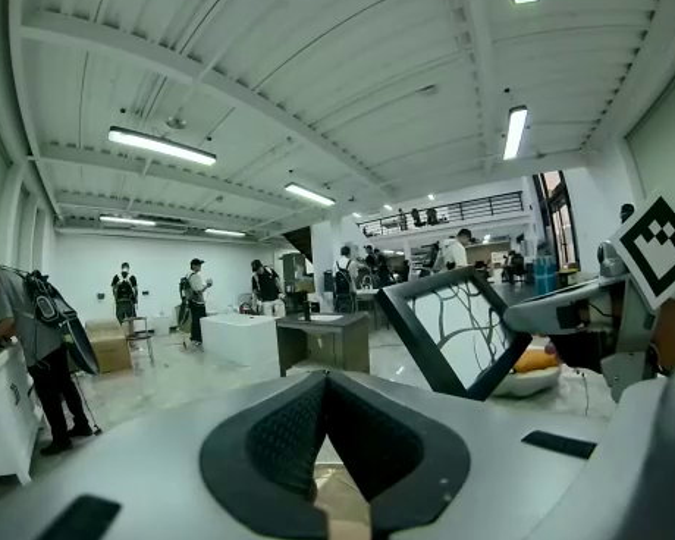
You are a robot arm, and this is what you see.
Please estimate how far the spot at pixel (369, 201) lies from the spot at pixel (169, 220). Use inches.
177 inches
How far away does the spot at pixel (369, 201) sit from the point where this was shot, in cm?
460 centimeters
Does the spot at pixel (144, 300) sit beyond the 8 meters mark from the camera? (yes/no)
No
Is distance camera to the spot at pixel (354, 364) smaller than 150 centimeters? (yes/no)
No
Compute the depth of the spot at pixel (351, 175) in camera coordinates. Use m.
3.73 meters
